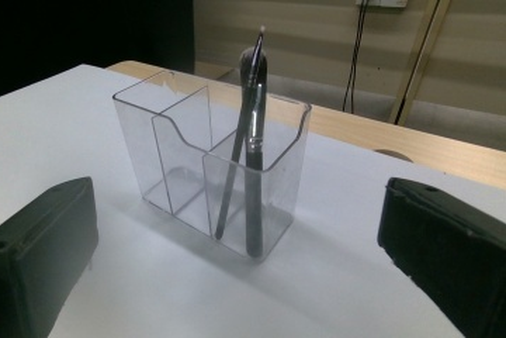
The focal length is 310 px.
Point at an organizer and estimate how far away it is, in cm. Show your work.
Position in the image: (179, 109)
Edges: (127, 143), (298, 185)
Size in pixels = sqrt((298 - 127)^2 + (185 - 143)^2) = 176 px
Actual size ≈ 13.1 cm
Depth = focal length * actual size / size in pixels = 310 * 13.1 / 176 = 23.1 cm
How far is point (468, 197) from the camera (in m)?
0.25
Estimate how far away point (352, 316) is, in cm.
18.4
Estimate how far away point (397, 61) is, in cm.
119.6
